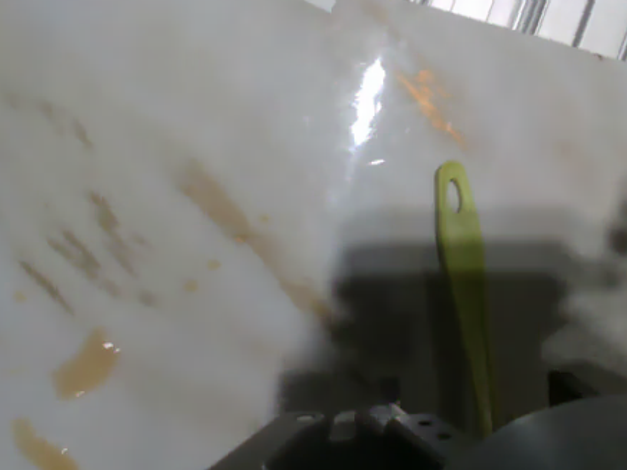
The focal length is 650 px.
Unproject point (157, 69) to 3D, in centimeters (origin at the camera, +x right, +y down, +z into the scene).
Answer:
(-5.6, -5.9, 23.8)

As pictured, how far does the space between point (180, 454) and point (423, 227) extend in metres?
0.123

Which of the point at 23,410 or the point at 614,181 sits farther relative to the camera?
the point at 23,410

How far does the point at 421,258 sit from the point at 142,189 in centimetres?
10.4

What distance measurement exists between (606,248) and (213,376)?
5.93 inches

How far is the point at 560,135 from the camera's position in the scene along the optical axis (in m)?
0.228

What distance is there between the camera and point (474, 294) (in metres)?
0.232

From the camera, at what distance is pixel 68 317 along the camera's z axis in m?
0.245

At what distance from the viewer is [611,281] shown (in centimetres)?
22.8

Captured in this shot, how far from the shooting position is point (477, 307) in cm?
23.3

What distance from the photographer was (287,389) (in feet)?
0.786

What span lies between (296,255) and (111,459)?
0.332ft

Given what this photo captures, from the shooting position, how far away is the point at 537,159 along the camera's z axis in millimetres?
229

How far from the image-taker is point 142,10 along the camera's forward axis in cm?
23.8

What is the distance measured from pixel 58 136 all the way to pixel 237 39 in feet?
0.241

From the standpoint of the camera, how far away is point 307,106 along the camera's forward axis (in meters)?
0.235

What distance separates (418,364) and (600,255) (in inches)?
3.03

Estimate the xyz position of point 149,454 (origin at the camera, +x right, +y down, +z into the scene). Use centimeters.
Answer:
(-6.0, 8.1, 24.4)

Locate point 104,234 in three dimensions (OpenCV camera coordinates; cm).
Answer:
(-7.6, 0.0, 24.3)
